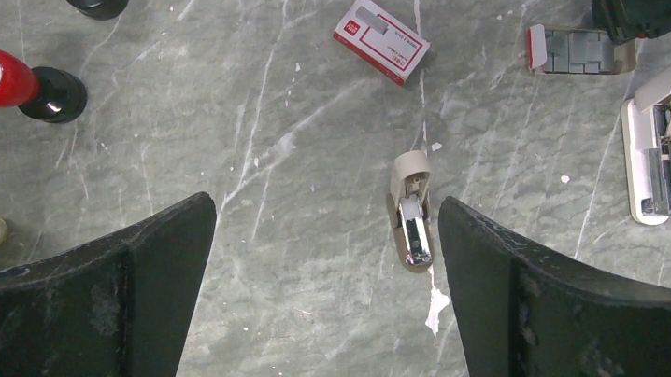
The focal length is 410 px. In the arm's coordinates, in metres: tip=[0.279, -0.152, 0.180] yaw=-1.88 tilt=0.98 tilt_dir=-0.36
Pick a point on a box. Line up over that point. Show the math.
Box: at (374, 35)
Going straight down, the gripper lands at: (317, 195)
Offset right in the image ≈ 0.042 m
Offset up in the image ≈ 0.126 m
Image right, in the arm's axes = (cos(yaw), sin(yaw)) = (cos(-1.88), sin(-1.88)) = (-0.304, -0.953)
Image up, in the arm's axes = (-sin(yaw), cos(yaw)) = (0.953, -0.304)
Move = offset right × image right + offset up × image up = 0.042 × (-0.304, -0.953) + 0.126 × (0.953, -0.304) = (0.107, -0.078) m
New position = tip + move = (0.279, -0.152) + (0.107, -0.078) = (0.386, -0.230) m
Distance to move = √(0.107² + (-0.078)²) = 0.132 m
Lined up before moving (within 0.02 m)? 0.132 ≥ 0.02, so no
